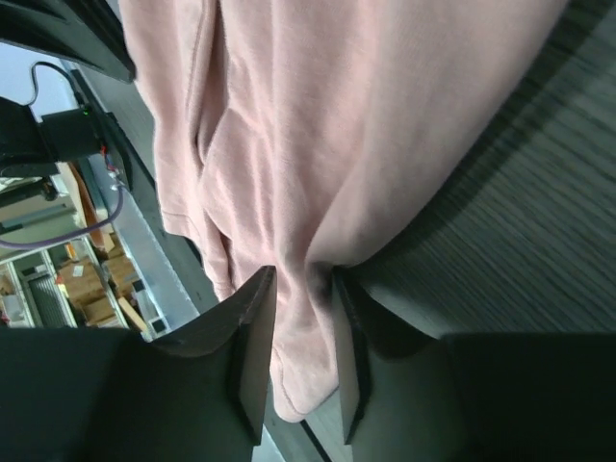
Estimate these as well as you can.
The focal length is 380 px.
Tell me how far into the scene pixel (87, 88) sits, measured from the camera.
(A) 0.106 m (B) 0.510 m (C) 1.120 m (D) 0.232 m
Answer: B
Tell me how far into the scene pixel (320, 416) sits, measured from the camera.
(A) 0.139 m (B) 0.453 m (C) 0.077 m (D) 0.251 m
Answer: D
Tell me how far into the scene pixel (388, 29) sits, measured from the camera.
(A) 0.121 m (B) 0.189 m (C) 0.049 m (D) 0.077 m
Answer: D
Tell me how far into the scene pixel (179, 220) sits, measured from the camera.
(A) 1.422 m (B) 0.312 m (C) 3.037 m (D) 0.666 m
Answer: B
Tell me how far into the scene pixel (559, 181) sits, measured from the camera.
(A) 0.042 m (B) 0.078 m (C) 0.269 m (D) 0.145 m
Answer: B
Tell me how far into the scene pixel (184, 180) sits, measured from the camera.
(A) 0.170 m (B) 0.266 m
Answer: B
